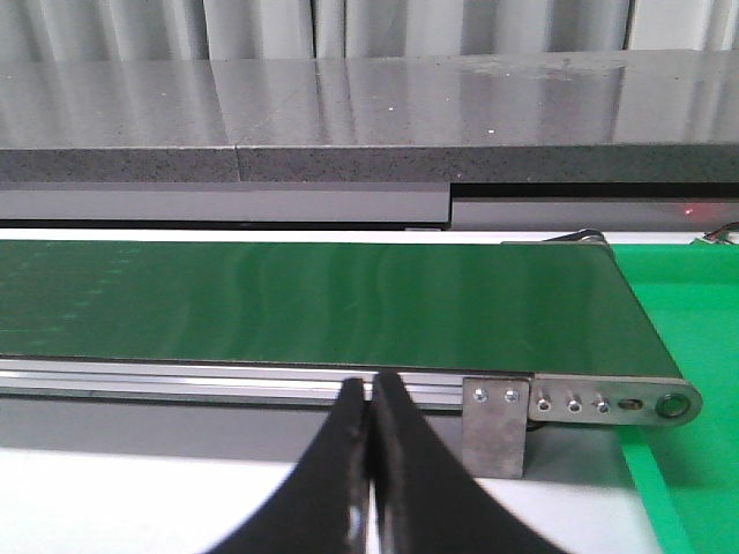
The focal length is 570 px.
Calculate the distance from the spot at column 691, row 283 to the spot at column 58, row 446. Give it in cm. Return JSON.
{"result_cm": 49.2}
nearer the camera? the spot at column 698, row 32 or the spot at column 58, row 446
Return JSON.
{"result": "spot at column 58, row 446"}
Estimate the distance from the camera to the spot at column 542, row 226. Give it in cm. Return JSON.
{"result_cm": 60.5}
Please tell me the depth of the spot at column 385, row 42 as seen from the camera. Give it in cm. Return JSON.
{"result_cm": 116.8}
